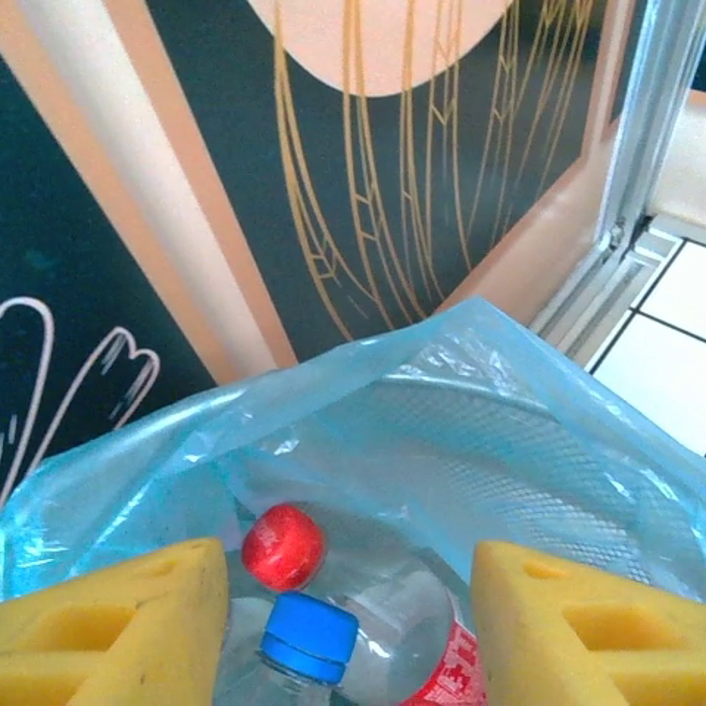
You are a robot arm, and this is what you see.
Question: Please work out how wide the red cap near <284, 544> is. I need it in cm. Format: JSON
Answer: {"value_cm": 2.9}

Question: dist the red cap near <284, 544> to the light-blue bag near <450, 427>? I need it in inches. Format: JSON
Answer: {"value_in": 3.0}

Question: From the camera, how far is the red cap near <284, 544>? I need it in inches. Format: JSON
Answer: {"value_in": 8.3}

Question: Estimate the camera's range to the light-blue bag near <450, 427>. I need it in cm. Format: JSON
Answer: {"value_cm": 18.9}

